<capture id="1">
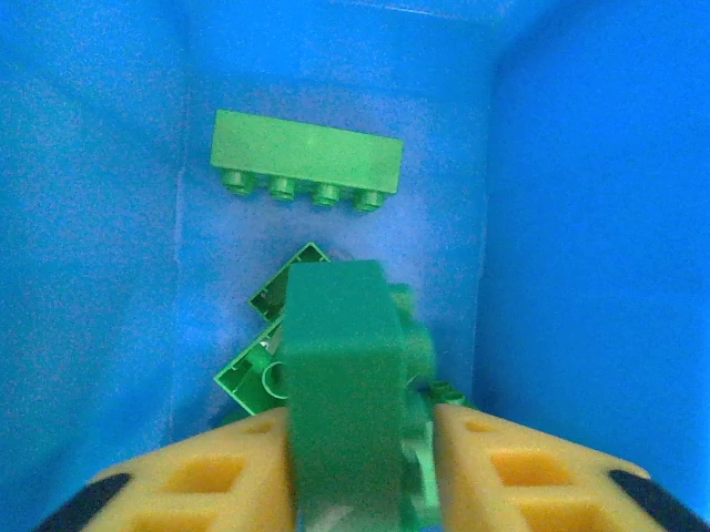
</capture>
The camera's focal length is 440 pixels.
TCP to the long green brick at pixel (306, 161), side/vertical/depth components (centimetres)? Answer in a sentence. The move that takes the tool tip to the long green brick at pixel (306, 161), in its own frame, is 2.1 cm to the left, 4.1 cm up and 7.8 cm forward.
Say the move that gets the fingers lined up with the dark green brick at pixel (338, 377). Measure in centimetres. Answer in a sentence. To face the dark green brick at pixel (338, 377) head-on, the hand should translate 0.4 cm to the left and 2.8 cm up.
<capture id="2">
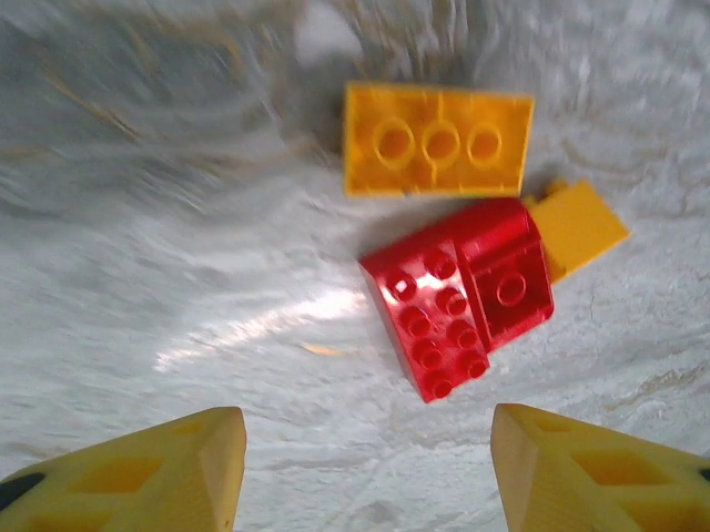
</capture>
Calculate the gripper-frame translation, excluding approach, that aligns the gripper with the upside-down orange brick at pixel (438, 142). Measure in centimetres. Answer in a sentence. Before approaching the upside-down orange brick at pixel (438, 142), the arm must first move 2.3 cm to the right and 4.8 cm up.
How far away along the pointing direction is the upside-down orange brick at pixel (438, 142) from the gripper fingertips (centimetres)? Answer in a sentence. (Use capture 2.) Measured along the approach axis, the fingertips are short of the upside-down orange brick at pixel (438, 142) by 7.4 cm.
